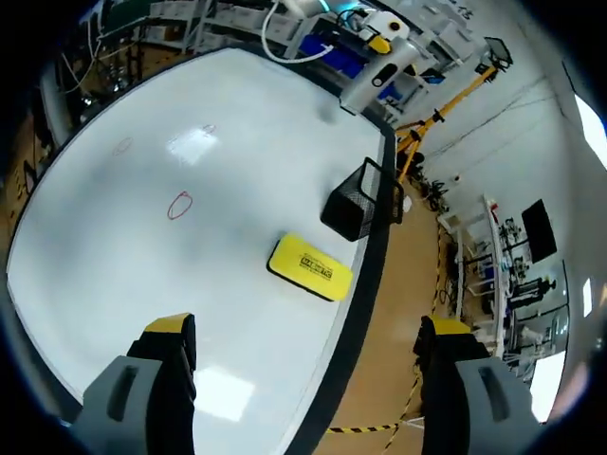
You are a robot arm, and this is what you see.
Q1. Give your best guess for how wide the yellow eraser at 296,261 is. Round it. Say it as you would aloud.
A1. five centimetres

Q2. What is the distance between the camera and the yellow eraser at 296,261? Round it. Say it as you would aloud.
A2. twenty-four centimetres

